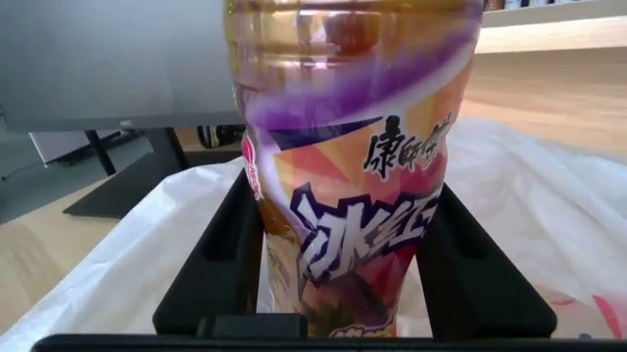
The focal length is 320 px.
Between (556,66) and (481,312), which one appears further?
(556,66)

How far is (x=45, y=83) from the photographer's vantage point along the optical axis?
43.9 cm

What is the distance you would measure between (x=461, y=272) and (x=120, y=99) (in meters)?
0.45

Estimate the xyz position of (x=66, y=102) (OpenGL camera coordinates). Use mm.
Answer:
(-335, 100, -441)

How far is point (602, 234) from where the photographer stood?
0.454 feet

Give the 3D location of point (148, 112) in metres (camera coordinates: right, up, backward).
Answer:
(-0.203, 0.078, -0.404)

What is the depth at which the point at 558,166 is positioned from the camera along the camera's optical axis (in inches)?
5.71

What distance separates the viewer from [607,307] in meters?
0.15

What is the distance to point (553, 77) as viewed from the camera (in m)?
0.29

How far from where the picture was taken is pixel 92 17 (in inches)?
15.02

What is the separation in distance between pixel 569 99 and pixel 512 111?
45mm

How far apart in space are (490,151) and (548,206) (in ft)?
0.12

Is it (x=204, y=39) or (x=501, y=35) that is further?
(x=204, y=39)

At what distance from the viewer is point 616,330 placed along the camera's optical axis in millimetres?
147

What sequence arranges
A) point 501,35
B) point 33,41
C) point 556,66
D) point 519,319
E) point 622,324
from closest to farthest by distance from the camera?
1. point 519,319
2. point 622,324
3. point 501,35
4. point 556,66
5. point 33,41

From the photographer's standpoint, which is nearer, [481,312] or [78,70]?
[481,312]

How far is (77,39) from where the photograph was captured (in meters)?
0.40

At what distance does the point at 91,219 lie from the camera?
1.461 feet

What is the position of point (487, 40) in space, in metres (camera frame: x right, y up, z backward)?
(0.128, 0.097, -0.230)

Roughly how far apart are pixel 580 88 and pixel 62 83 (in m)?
0.59

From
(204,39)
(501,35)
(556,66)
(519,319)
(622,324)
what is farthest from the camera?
(204,39)

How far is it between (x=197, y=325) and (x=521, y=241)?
6.30 inches

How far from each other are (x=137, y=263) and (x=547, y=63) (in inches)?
13.64
